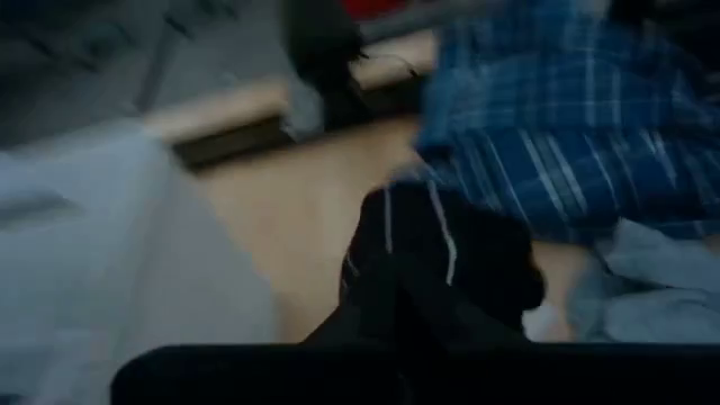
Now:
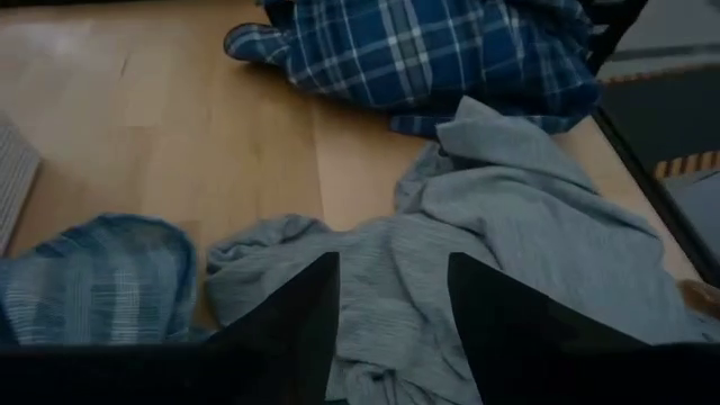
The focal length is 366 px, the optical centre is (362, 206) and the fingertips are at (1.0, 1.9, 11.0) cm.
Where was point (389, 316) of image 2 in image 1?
out of view
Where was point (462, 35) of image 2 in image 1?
[610, 166]
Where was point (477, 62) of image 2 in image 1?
[628, 186]
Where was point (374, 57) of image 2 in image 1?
[531, 194]
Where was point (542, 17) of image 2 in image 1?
[691, 131]
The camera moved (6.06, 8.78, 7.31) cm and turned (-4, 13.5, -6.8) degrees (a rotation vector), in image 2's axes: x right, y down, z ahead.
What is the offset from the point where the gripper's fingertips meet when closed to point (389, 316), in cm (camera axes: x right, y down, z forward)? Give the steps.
Match in image 1: out of view, so can't triangulate
Depth by eye ≈ 18.8 cm
Right of the camera = (x - centre x) × depth / focal length = (389 - 362) × 18.8 / 366 = 1.4 cm
Down from the camera = (y - centre y) × depth / focal length = (316 - 206) × 18.8 / 366 = 5.7 cm
Offset = (right, down, depth) - fingertips = (1.4, 5.7, 18.8) - (1.0, 1.9, 11.0) = (0.4, 3.8, 7.8) cm
Would the fingertips close on that exact spot? no
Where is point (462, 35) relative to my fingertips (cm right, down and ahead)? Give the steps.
Match in image 1: (610, 166)
Lens distortion: small
Without the rotation = (610, 166) rotated by (4, -13.5, 6.8) degrees = (505, 168)
Shift in y = 168 - 35 = 133 px
Pixels from centre = 168 - 206 = -38 px
Depth = (focal length × move down - pixels from centre × move ahead) / shift = (366 × 8.78 - (-38) × 7.31) / 133 = (3213.48 - (-277.78)) / 133 = 3491.26 / 133 = 26.3 cm
Right of the camera = (x - centre x) × depth / focal length = (462 - 362) × 26.3 / 366 = 7.2 cm
Down from the camera = (y - centre y) × depth / focal length = (35 - 206) × 26.3 / 366 = -12.3 cm
Offset = (right, down, depth) - fingertips = (7.2, -12.3, 26.3) - (1.0, 1.9, 11.0) = (6.2, -14.2, 15.3) cm
Would the fingertips close on that exact spot? no
